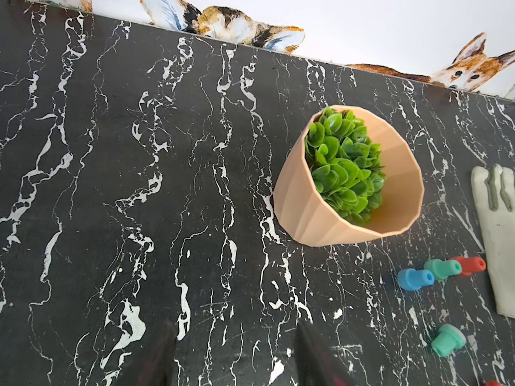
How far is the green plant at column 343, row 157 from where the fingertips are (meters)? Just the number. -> 0.194
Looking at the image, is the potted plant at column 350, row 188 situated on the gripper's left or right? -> right
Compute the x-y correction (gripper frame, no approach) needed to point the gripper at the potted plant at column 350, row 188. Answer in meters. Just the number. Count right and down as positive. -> 0.110, 0.026
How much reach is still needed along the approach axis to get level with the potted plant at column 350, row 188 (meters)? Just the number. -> 0.164
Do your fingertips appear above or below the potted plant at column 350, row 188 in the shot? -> below
